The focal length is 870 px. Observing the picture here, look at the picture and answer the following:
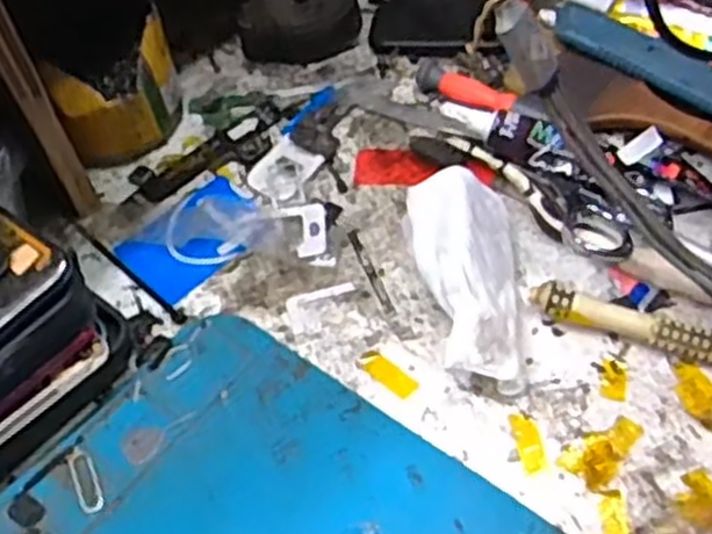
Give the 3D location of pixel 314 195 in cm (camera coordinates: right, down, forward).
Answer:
(-1.8, -3.3, 40.7)

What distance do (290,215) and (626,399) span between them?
165mm

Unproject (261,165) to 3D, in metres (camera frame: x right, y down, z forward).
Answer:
(-0.042, -0.047, 0.415)

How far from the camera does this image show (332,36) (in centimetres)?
45.4

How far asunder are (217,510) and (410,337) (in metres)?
0.099

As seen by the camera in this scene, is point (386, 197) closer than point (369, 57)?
Yes

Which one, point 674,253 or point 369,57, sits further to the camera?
point 369,57

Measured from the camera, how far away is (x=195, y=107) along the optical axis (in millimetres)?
446

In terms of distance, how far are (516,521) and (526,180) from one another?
0.156 meters

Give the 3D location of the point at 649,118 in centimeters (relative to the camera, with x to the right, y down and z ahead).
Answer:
(14.0, -7.1, 40.3)

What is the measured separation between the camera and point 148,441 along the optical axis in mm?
339

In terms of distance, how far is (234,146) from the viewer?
423mm

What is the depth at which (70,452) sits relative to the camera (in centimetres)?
33.9

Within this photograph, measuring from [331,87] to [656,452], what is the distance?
0.791 ft

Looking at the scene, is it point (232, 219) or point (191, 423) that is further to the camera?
point (232, 219)

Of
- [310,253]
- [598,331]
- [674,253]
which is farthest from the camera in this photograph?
[310,253]

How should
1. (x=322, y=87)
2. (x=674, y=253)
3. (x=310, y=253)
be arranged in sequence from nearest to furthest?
(x=674, y=253), (x=310, y=253), (x=322, y=87)

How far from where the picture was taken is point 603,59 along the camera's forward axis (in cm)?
42.0

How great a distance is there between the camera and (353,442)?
33.1 cm

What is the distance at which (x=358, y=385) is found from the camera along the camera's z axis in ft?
1.135

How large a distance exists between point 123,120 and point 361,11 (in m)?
0.150

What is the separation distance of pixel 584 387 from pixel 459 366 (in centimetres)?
5.5

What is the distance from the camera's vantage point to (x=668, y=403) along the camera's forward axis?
32.7cm
